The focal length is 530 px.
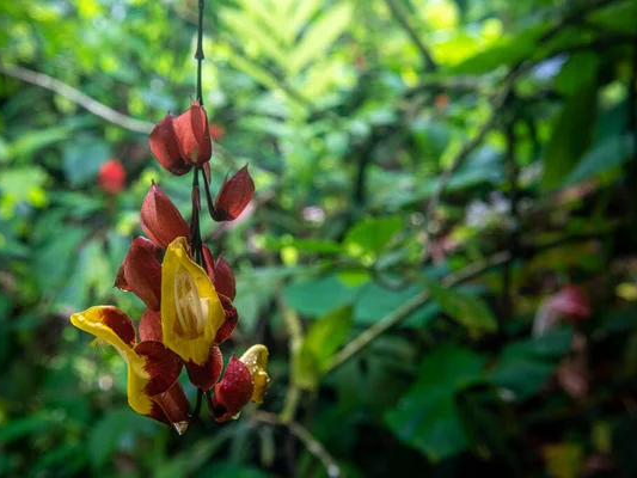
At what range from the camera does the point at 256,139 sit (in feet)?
4.23

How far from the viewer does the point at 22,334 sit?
4.69 ft

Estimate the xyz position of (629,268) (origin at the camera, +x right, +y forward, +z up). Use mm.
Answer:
(766, 1332, -72)

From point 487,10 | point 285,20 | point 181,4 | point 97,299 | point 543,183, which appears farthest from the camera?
point 487,10

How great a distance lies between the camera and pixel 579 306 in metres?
0.99

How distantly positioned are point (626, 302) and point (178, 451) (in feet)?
3.48

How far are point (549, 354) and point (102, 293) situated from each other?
0.83 m

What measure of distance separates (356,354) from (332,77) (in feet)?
1.89

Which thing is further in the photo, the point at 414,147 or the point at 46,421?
the point at 414,147

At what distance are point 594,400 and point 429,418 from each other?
0.60m

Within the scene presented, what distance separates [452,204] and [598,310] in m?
0.36

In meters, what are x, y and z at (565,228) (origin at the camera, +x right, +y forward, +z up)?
(0.56, 1.22, 0.02)

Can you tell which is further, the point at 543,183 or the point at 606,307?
the point at 606,307

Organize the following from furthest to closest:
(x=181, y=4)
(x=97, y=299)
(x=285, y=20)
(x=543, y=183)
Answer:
1. (x=181, y=4)
2. (x=97, y=299)
3. (x=285, y=20)
4. (x=543, y=183)

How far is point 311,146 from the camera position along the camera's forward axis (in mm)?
1049

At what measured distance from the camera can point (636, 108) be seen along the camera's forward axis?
0.76 m

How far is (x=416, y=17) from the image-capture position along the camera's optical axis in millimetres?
1405

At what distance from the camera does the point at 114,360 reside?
1347 mm

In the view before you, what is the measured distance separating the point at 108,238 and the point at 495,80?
2.71 ft

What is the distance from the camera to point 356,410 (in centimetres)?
95

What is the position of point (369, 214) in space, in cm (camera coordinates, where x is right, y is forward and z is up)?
(10, 107, 5)

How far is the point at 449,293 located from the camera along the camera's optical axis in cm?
57

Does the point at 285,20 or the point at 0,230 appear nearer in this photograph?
the point at 285,20
